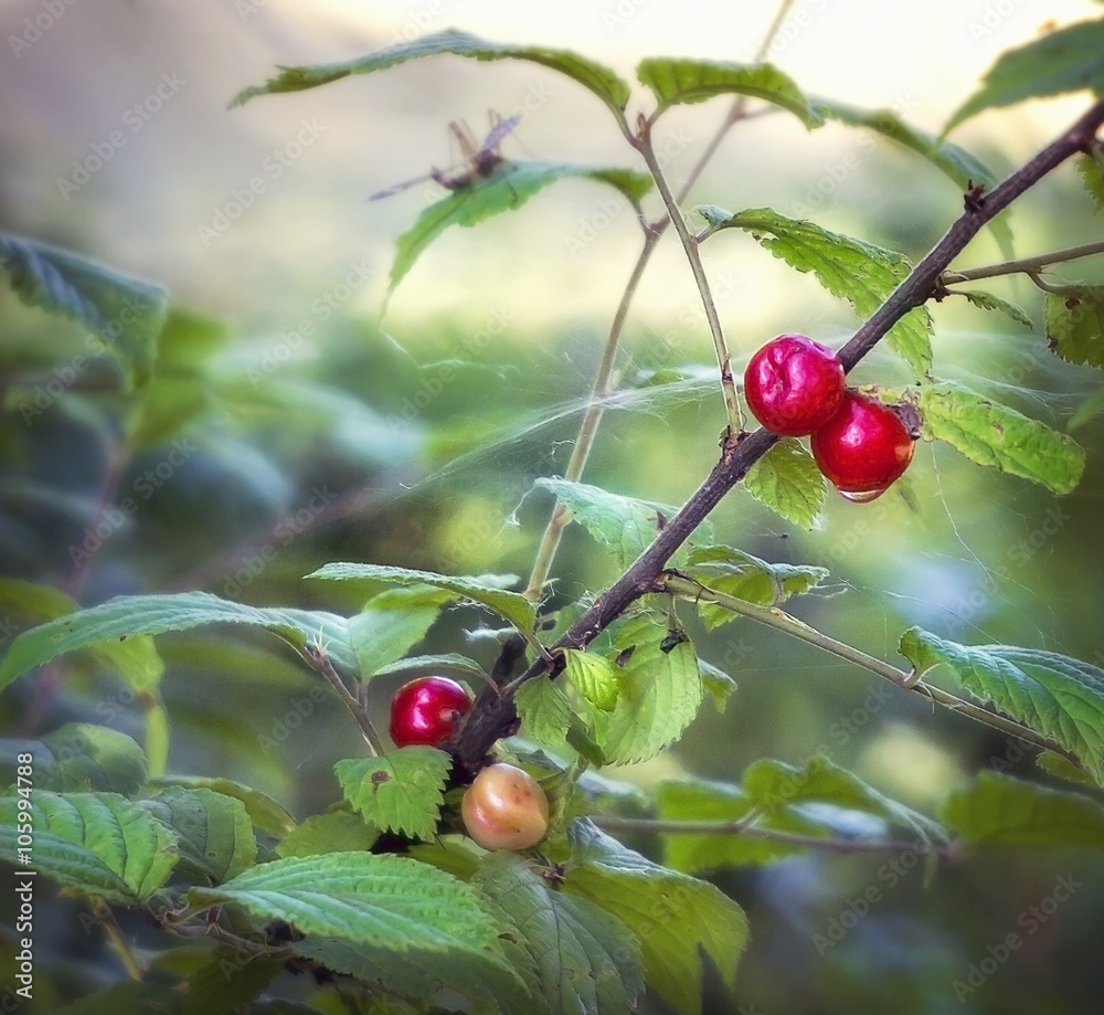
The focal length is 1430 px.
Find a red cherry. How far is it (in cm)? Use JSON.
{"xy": [862, 447], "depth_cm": 15.7}
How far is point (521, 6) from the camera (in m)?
0.288
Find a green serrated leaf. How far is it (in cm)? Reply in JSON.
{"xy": [460, 49], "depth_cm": 15.3}
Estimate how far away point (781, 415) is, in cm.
15.4
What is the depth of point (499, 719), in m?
0.184
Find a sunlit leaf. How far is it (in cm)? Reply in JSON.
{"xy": [839, 271], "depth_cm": 16.6}
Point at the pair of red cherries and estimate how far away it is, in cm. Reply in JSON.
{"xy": [828, 414], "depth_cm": 15.5}
